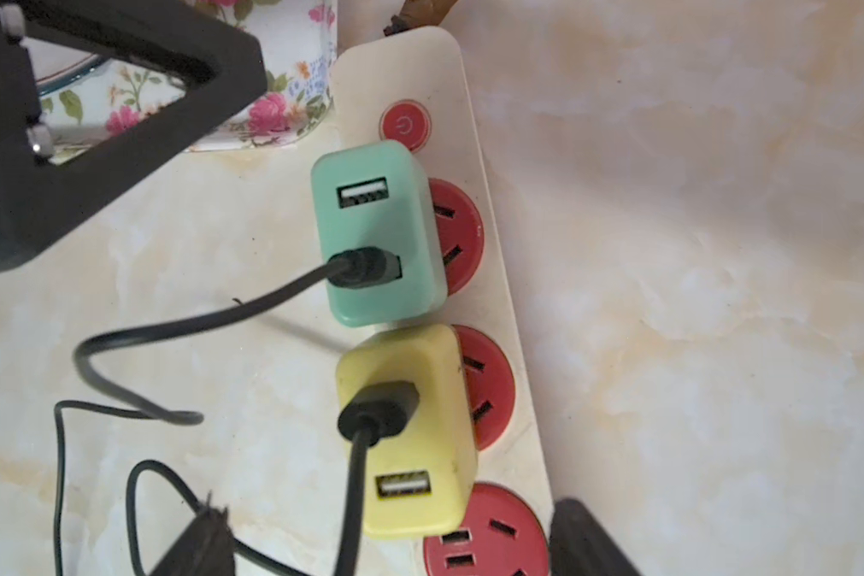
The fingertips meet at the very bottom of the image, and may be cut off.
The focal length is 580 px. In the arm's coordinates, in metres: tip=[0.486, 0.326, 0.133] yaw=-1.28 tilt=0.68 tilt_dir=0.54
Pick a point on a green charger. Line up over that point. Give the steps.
Green charger: at (377, 236)
Spot straight below the gripper: (424, 484)
Error right in the picture ≈ -0.011 m
Error up in the picture ≈ 0.053 m
Picture right, in the arm's axes = (cos(yaw), sin(yaw)) = (cos(-1.28), sin(-1.28)) = (0.287, -0.958)
Picture up, in the arm's axes = (-sin(yaw), cos(yaw)) = (0.958, 0.287)
Move = error right × picture right + error up × picture up = -0.011 × (0.287, -0.958) + 0.053 × (0.958, 0.287) = (0.048, 0.026) m
Target = tip + move = (0.486, 0.326) + (0.048, 0.026) = (0.534, 0.352) m
Length of the move = √(0.048² + 0.026²) = 0.055 m
Lined up already (within 0.02 m)? 0.055 ≥ 0.02, so no
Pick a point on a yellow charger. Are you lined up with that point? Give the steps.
Yellow charger: at (414, 430)
Spot straight below the gripper: (424, 484)
Error right in the picture ≈ -0.003 m
Error up in the picture ≈ 0.011 m
Picture right, in the arm's axes = (cos(yaw), sin(yaw)) = (cos(-1.28), sin(-1.28)) = (0.287, -0.958)
Picture up, in the arm's axes = (-sin(yaw), cos(yaw)) = (0.958, 0.287)
Move = error right × picture right + error up × picture up = -0.003 × (0.287, -0.958) + 0.011 × (0.958, 0.287) = (0.010, 0.006) m
Target = tip + move = (0.486, 0.326) + (0.010, 0.006) = (0.496, 0.332) m
Length of the move = √(0.010² + 0.006²) = 0.012 m
Lined up (within 0.02 m)? 0.012 < 0.02, so yes
